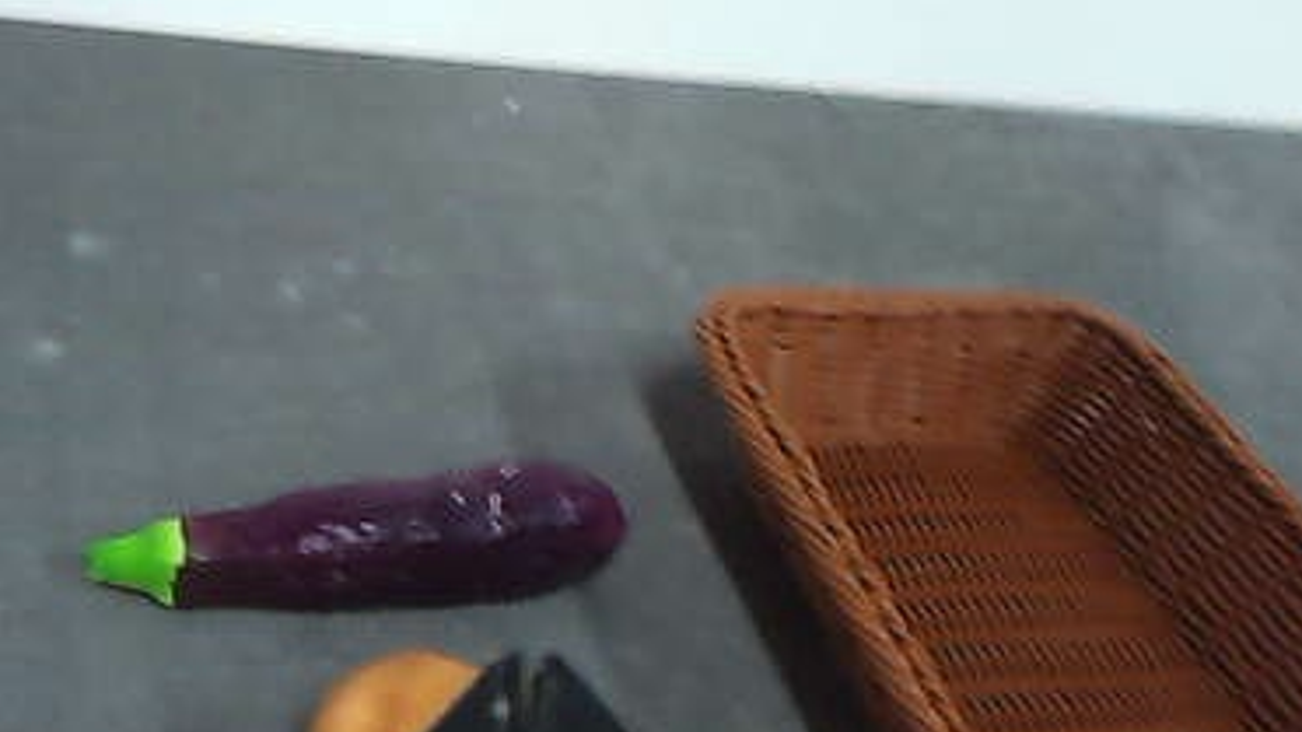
[request] where is the purple eggplant located at (x=519, y=527) relative to the tan potato located at (x=379, y=709) in camera left/right, up/down, forward/back terms? Give it in cm. Count right and down and forward as positive.
[reply] 3.5, -3.8, 9.6
[request] Can you confirm whether the purple eggplant located at (x=519, y=527) is wider than 2.4 cm? True or false?
[reply] true
